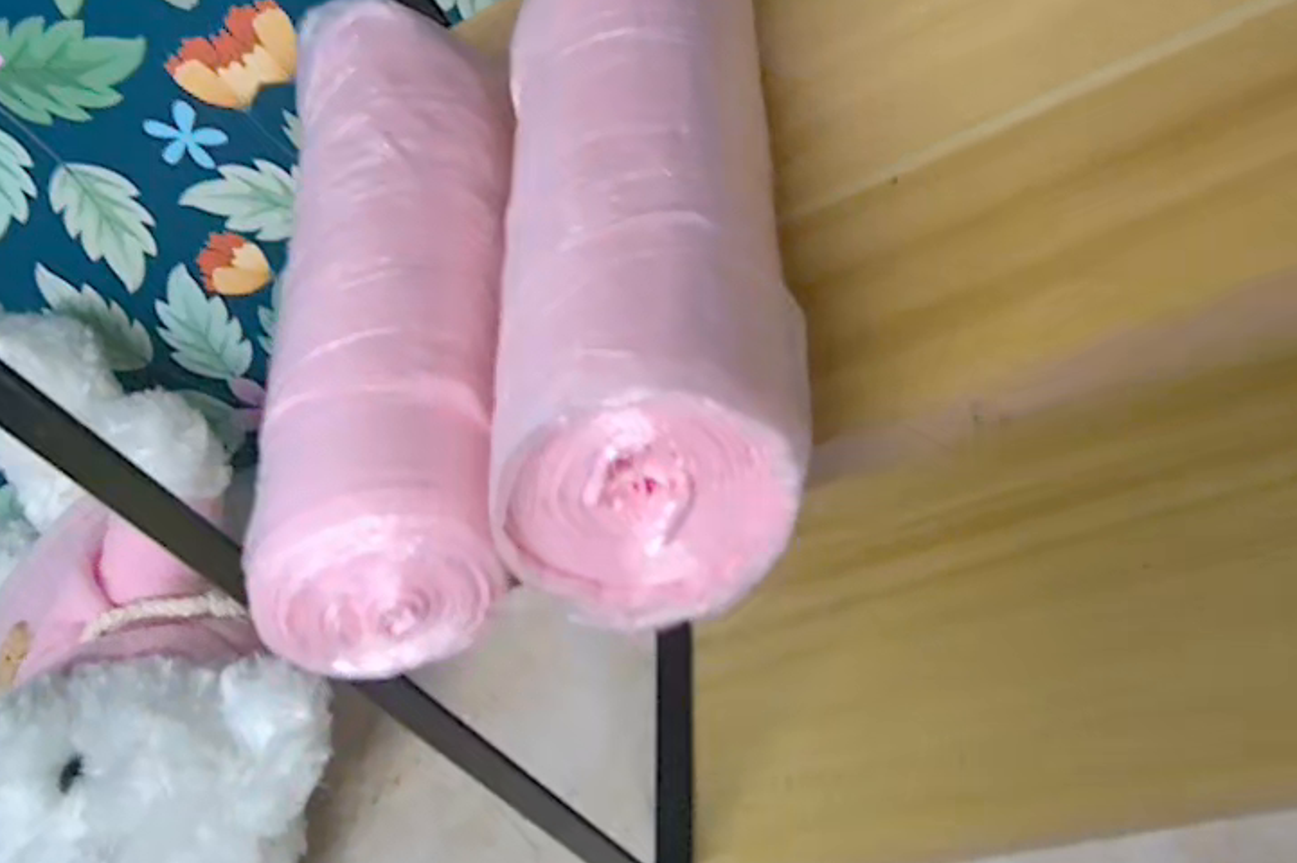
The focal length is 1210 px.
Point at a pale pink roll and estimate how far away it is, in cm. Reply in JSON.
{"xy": [657, 331], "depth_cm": 17.5}
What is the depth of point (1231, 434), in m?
0.34
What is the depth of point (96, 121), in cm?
53.2
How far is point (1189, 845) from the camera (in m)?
0.30
